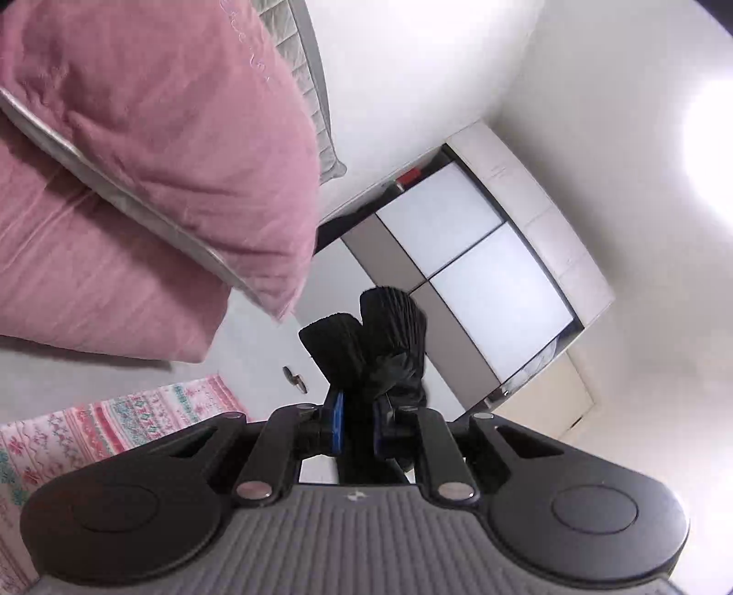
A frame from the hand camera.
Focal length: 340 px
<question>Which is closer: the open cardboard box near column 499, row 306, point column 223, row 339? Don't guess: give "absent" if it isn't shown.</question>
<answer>absent</answer>
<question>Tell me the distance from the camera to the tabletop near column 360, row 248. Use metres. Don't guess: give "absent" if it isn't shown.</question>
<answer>absent</answer>
